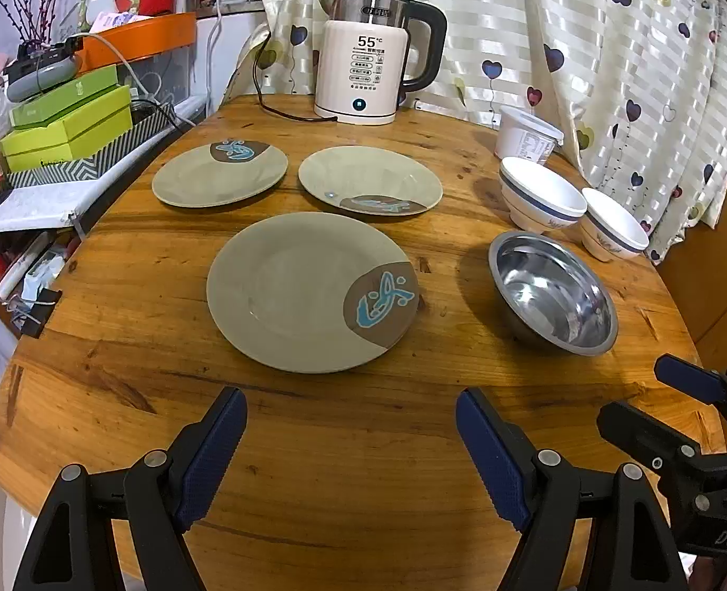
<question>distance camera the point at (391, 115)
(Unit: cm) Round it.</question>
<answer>50 centimetres</answer>
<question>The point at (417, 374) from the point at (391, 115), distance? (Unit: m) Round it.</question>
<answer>0.47 metres</answer>
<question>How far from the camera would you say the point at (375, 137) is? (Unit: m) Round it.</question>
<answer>0.45 metres</answer>
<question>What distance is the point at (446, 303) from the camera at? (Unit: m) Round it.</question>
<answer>0.25 metres</answer>
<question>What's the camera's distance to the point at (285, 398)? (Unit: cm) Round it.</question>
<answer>18 centimetres</answer>
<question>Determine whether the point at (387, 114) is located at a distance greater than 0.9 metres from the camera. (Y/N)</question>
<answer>N</answer>
